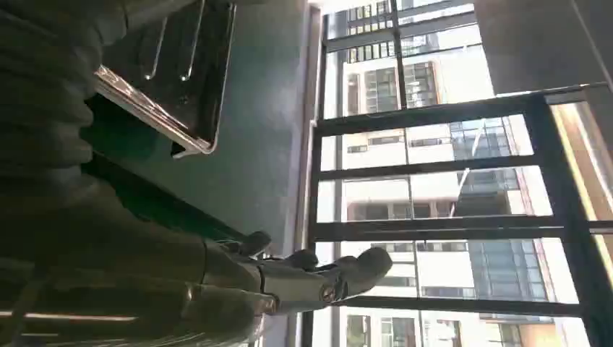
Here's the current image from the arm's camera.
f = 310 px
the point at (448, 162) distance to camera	252 centimeters
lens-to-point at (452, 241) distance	222 centimeters
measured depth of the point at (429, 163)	259 centimeters
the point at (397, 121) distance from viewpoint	277 centimeters
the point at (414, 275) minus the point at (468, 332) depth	30 centimeters
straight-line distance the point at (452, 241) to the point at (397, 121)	112 centimeters
